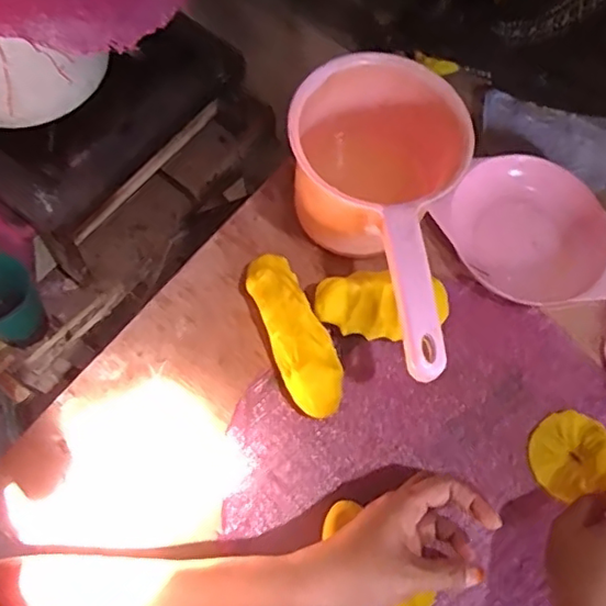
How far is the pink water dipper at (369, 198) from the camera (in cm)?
52.3
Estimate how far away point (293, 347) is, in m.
0.501
